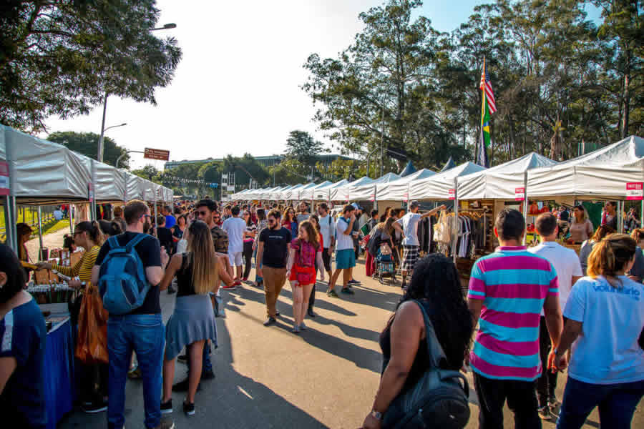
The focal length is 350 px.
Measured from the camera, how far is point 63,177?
4438mm

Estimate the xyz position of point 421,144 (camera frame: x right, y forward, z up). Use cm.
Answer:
(991, 3547, 698)

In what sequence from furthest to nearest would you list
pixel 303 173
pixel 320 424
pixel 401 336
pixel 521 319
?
pixel 303 173 > pixel 320 424 > pixel 521 319 > pixel 401 336

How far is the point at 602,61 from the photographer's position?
2622cm

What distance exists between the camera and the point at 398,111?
107 ft

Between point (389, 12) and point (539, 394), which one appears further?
point (389, 12)

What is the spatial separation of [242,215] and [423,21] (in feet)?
89.6

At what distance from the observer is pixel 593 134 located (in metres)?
30.9

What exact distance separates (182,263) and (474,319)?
2471mm

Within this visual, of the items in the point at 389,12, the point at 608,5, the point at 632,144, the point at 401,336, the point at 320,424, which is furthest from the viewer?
the point at 389,12

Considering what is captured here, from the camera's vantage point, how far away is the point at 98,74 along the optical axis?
9.12 m

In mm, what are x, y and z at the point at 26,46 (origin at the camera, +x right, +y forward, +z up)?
(-6346, 7625, 3623)

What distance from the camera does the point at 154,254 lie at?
2910mm

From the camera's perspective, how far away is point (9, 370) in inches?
73.5

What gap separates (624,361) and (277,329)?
444cm

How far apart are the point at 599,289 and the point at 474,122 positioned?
37095 millimetres

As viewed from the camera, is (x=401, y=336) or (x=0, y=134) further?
(x=0, y=134)

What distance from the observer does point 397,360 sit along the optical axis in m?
1.67

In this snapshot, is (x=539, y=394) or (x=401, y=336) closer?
(x=401, y=336)

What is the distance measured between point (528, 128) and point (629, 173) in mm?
38763

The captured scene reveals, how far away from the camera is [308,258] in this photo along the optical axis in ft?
18.6

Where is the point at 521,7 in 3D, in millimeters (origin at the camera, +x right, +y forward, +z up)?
(17611, 31344, 18307)

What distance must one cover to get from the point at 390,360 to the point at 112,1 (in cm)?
905
